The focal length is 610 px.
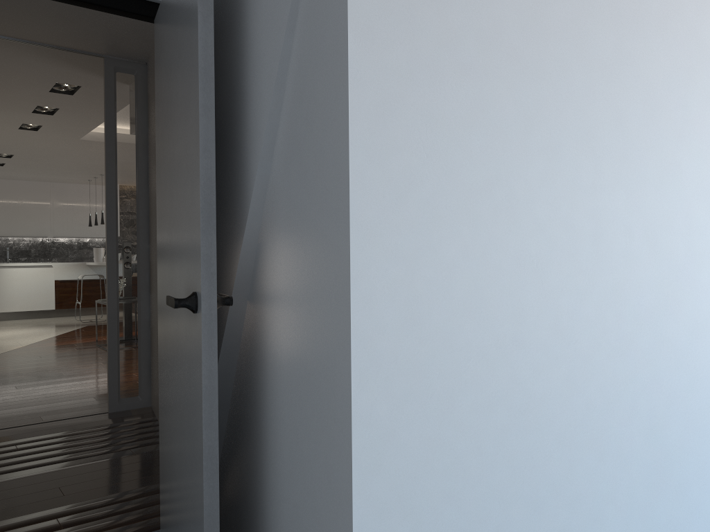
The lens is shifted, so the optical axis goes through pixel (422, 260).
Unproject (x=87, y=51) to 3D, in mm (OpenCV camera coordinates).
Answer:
(-2283, -1425, 4168)

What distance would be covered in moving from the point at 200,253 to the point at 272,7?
26.1 inches

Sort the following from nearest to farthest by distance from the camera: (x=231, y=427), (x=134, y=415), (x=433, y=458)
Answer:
(x=433, y=458) → (x=231, y=427) → (x=134, y=415)

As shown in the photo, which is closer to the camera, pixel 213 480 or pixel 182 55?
pixel 213 480

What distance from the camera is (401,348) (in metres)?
1.25

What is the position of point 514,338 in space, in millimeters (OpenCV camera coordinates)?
(212, 180, 1399)

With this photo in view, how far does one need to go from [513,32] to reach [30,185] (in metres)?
12.2

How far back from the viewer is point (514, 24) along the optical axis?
4.58ft

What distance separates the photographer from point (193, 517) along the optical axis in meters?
1.76

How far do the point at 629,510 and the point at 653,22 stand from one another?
130 centimetres

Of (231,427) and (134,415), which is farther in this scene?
(134,415)

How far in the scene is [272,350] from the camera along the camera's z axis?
167 cm

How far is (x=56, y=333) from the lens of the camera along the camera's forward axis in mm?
8778

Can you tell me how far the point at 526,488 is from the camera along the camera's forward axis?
4.65 feet

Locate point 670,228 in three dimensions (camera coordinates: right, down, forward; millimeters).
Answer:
(683, -87, 1679)

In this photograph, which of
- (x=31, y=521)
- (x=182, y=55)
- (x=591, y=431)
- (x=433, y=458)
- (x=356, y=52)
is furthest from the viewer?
(x=31, y=521)

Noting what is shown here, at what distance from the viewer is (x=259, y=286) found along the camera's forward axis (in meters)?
1.78

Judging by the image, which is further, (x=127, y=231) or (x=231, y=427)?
(x=127, y=231)

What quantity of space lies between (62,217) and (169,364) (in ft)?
36.3

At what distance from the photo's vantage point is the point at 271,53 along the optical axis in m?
1.54

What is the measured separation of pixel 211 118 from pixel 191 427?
0.88 m

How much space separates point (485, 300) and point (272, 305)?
0.63 meters

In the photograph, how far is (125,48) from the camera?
13.5ft
